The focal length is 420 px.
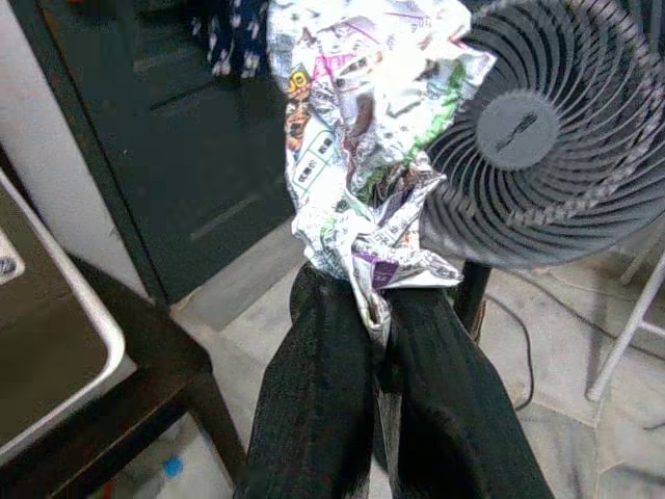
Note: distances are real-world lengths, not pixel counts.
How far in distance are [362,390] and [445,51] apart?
6.4cm

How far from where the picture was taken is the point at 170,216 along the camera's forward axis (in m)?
0.98

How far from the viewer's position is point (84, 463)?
0.41m

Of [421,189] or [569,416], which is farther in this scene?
[569,416]

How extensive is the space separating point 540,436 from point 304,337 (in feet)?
3.03

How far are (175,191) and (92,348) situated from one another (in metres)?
0.67

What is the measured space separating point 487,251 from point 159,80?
29.74 inches

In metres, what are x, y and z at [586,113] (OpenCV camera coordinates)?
(0.196, -0.102, 0.322)

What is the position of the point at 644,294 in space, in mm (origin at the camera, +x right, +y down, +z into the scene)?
(596, 90, 800)

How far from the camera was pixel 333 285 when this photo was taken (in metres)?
0.07

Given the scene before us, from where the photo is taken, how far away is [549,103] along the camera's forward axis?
0.32 meters

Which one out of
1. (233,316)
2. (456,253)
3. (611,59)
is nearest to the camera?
(611,59)

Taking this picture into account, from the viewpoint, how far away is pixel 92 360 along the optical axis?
0.36 m

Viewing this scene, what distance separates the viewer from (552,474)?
0.77 meters

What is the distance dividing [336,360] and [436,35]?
0.215ft

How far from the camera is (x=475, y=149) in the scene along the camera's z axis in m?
0.36

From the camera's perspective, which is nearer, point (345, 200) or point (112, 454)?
point (345, 200)

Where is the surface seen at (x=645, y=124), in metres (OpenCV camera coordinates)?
(0.234, -0.091, 0.314)

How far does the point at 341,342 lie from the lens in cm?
6.5

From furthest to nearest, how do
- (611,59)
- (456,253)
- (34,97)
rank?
(34,97) → (456,253) → (611,59)

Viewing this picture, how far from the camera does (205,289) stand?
113.4cm

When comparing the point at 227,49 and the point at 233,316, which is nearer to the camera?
the point at 227,49

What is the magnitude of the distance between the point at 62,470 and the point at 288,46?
0.47 metres
